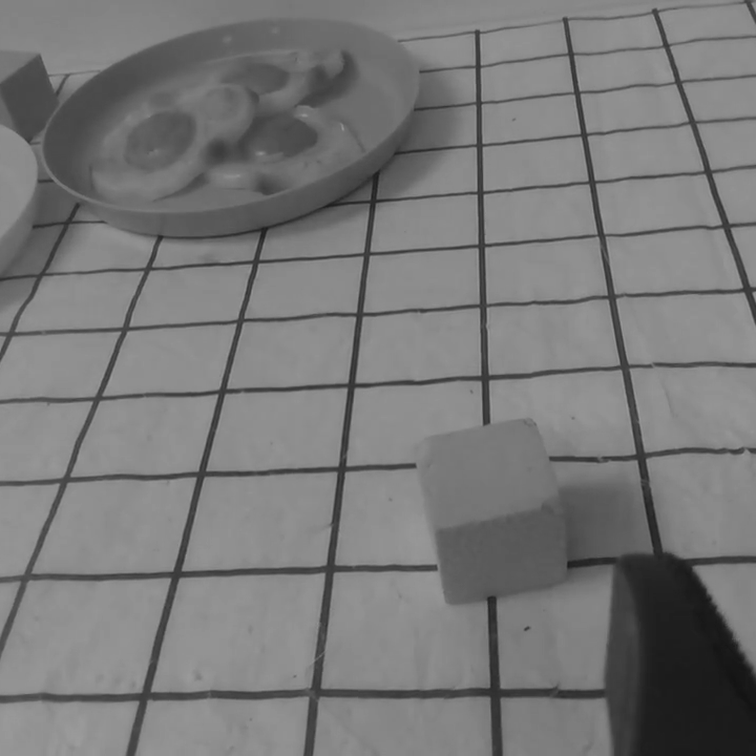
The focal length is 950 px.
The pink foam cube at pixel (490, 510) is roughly 3 centimetres across.
